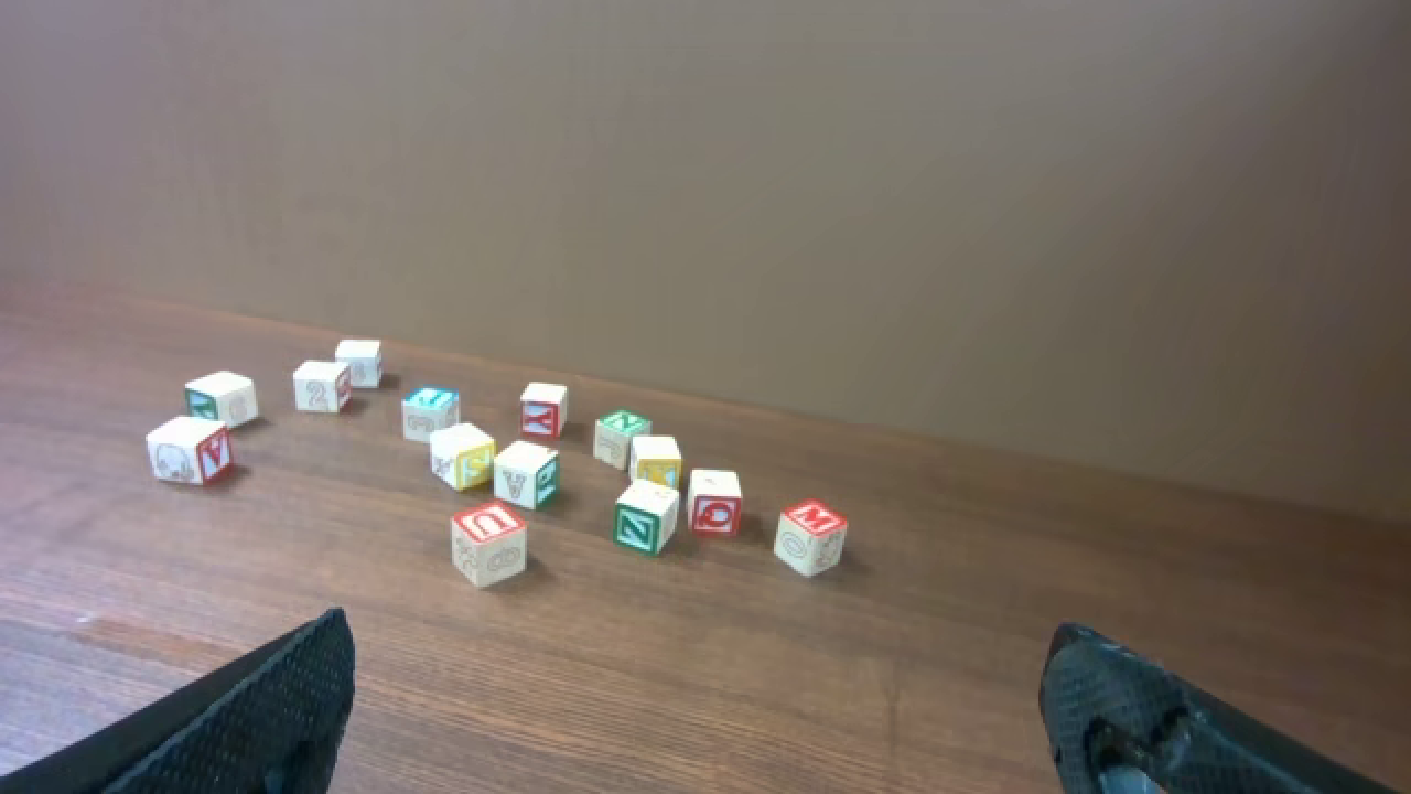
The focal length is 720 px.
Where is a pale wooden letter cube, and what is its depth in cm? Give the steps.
Location: (488, 528)
Edge pixels: (488, 503), (488, 585)
Apparent size = 585 - 503 = 82 px
Actual size: about 4.4 cm
Distance = focal length * actual size / apparent size = 720 * 4.4 / 82 = 38.6 cm
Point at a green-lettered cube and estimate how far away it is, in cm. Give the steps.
Location: (644, 517)
Edge pixels: (635, 547), (656, 484)
Apparent size = sqrt((656 - 635)^2 + (547 - 484)^2) = 66 px
Actual size: about 3.9 cm
Distance = focal length * actual size / apparent size = 720 * 3.9 / 66 = 42.5 cm
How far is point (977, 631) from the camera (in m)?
0.401
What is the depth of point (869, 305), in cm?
59.0
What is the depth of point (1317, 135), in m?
0.496
